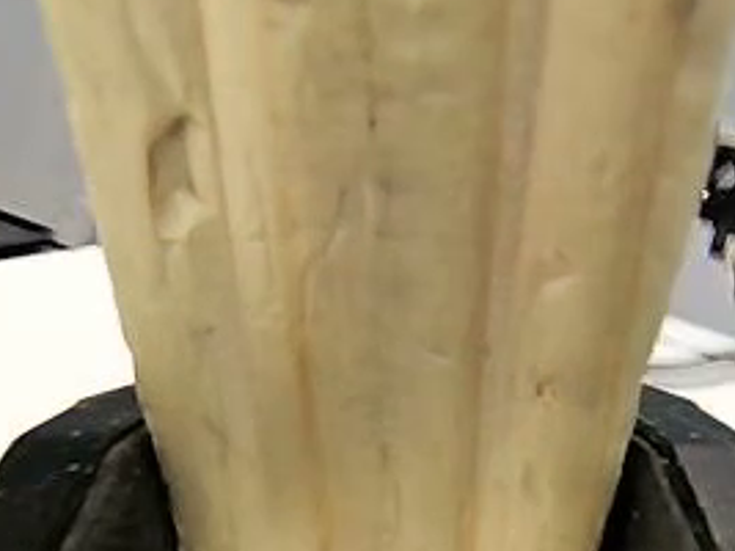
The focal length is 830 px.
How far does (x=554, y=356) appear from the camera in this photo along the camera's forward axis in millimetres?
62

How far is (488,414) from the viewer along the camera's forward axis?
65 millimetres

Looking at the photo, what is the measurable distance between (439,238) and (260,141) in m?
0.014

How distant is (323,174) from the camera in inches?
2.23

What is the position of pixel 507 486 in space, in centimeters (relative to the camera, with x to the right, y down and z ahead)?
(1.2, 1.8, 6.8)

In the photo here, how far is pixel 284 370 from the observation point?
63 millimetres

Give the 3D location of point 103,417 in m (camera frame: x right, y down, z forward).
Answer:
(-0.024, 0.013, 0.078)

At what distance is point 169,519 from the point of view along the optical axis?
0.080 metres

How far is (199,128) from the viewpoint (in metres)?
0.057

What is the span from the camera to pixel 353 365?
0.206 feet

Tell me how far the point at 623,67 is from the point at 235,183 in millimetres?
27

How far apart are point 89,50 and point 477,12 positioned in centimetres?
2.6

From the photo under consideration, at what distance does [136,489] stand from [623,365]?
0.043 m

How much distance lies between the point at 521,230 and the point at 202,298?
24 millimetres

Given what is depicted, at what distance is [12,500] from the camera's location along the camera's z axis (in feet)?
0.222

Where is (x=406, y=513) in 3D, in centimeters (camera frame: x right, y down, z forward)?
(0.3, 2.0, 7.0)

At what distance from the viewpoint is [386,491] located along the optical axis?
2.71 inches
